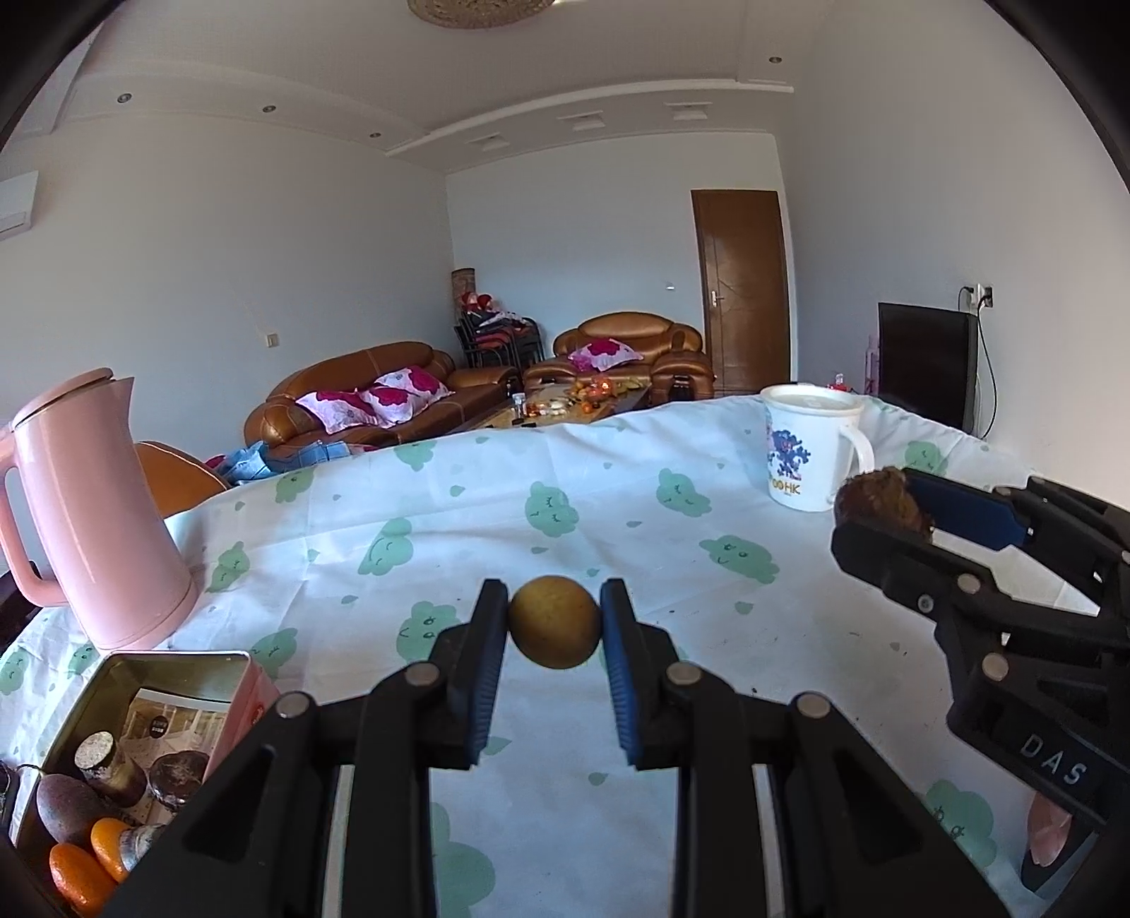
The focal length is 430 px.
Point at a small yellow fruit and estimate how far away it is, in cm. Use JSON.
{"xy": [555, 616], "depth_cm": 10.7}
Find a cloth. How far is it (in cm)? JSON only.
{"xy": [371, 553], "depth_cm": 34.5}
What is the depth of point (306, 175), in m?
2.270
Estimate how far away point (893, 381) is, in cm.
145.5
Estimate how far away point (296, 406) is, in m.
2.188
